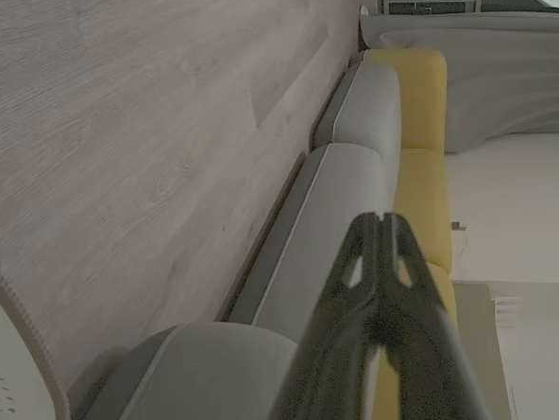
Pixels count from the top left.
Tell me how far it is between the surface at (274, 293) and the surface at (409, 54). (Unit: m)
2.19 meters
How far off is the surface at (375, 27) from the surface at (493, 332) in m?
2.33 meters
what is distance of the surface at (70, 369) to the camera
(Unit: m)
0.76 meters
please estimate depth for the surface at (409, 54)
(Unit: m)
2.82 meters
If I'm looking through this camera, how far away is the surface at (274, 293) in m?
1.20 meters
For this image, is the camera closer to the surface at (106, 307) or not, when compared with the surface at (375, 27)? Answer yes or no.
yes
